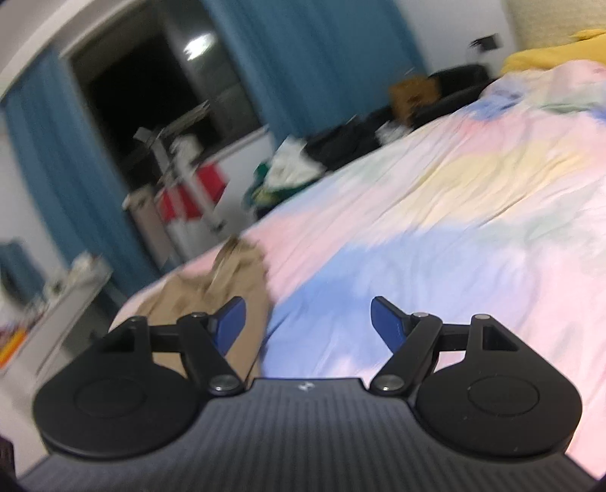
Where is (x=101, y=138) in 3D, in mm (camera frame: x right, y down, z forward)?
(-1568, -738, 1610)

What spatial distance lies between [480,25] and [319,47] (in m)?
1.058

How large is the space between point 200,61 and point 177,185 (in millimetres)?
1017

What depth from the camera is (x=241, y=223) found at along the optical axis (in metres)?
1.867

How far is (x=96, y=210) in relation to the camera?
63.75 inches

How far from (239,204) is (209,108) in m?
0.734

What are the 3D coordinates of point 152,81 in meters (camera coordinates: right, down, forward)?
(-1.171, -1.156, 1.644)

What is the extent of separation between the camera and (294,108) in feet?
5.510

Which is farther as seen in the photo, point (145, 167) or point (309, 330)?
point (145, 167)

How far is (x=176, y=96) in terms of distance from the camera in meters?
1.741

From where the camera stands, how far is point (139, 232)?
1056 mm

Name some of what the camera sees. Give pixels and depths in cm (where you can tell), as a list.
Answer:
- cluttered table (56, 288)
- bedspread (436, 212): 43.0 cm
- tan garment (211, 295): 49.0 cm
- yellow pillow (549, 53)
- dark window (143, 87)

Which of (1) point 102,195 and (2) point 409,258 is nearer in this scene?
(2) point 409,258

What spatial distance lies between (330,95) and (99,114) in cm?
178.0

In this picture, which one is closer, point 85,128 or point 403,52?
point 85,128

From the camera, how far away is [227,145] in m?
1.787

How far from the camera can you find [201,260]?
710mm

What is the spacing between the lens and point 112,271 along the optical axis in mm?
1772
